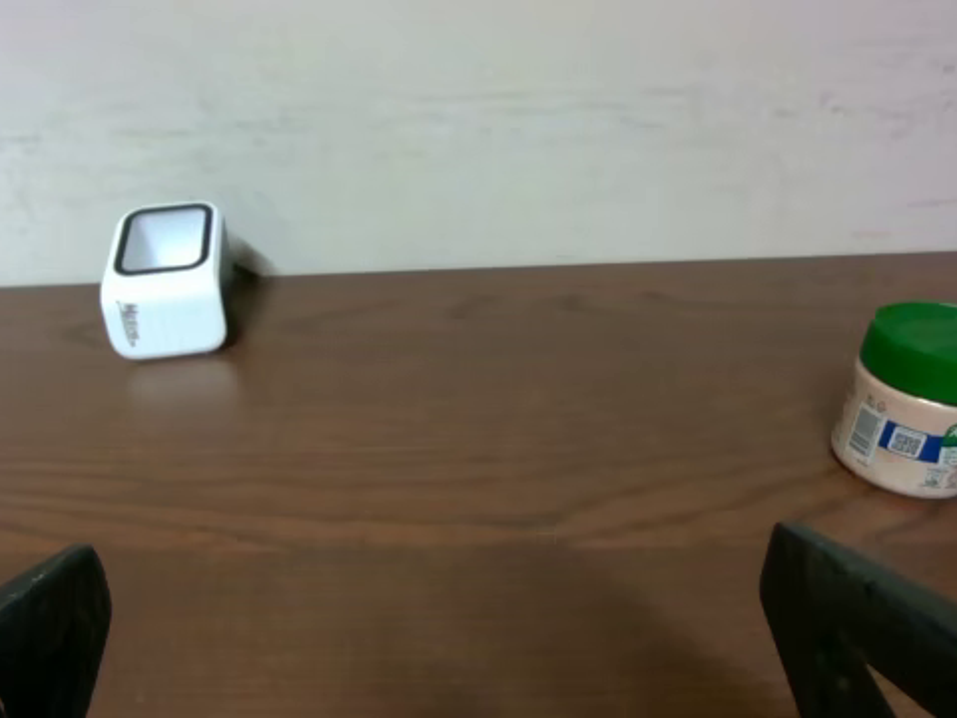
Sideways distance, fingertips to the green lid? -> From here, 246 mm right.
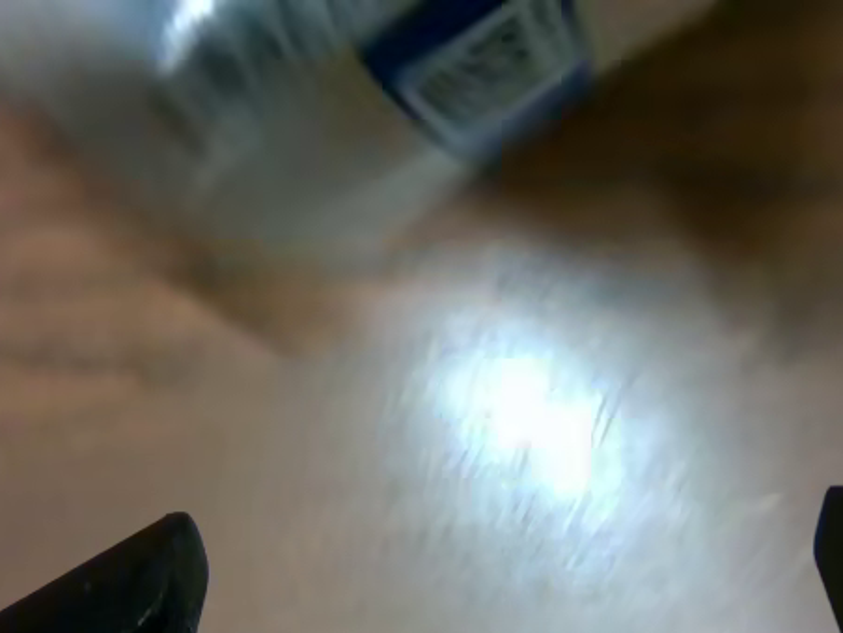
Sideways distance, fingertips to the label located at 478,62? -> From here, 3 mm left.
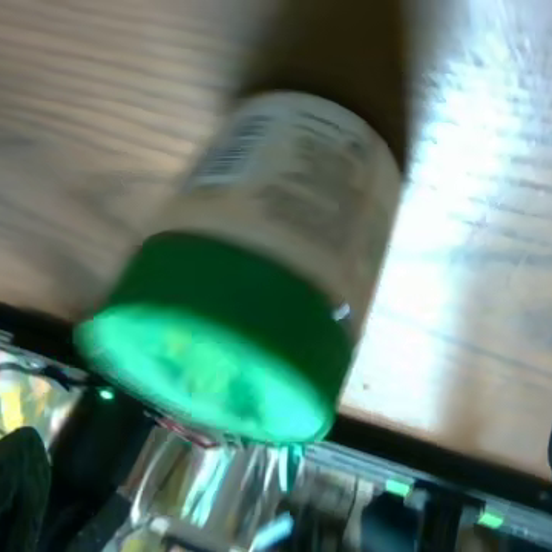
Sideways distance, fingertips to the green lid? -> From here, 14 mm left.
